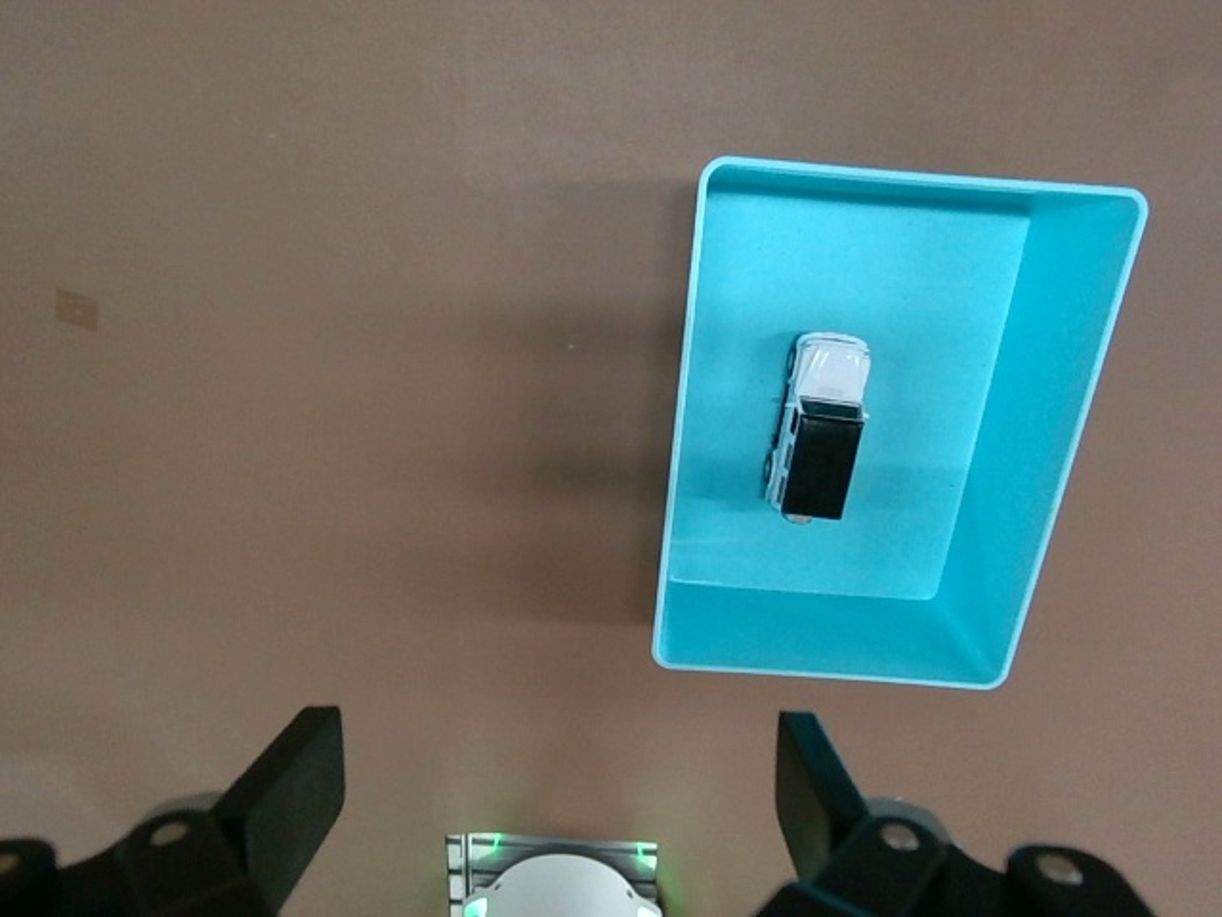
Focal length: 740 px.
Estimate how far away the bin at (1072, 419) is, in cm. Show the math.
True size ≈ 25.3 cm
Edge pixels: (677, 406), (1078, 446)
Size in the image = √((1078 - 677)² + (446 - 406)²) = 403 px
Distance = focal length × true size / size in the image = 740 × 25.3 / 403 = 46.5 cm
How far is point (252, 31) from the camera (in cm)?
45.7
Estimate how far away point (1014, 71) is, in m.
0.46
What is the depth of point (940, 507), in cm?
55.9
